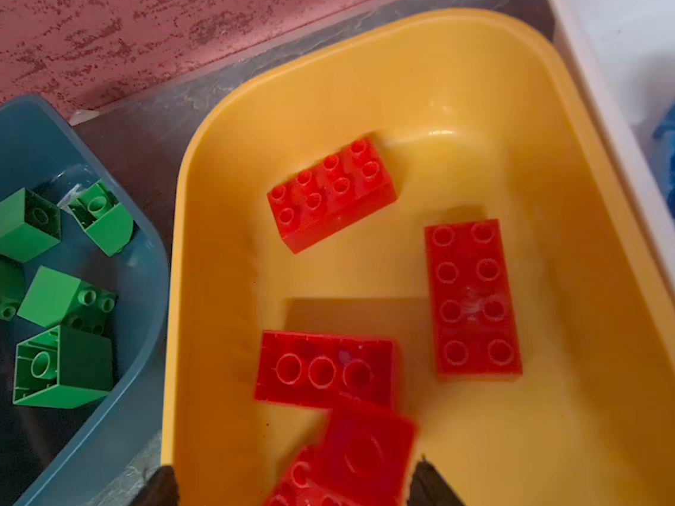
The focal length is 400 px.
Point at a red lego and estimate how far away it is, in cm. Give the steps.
Pixel: (332, 194)
Edges: (276, 223), (384, 166)
Span in the image = sqrt((384 - 276)**2 + (223 - 166)**2) = 122 px
True span ~ 6.2 cm
Distance = focal length * true span / span in the image = 400 * 6.2 / 122 = 20.3 cm
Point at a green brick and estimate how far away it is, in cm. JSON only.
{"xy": [23, 221], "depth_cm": 28.5}
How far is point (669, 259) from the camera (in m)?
0.112
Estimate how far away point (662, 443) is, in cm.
11.4
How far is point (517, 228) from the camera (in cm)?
18.9
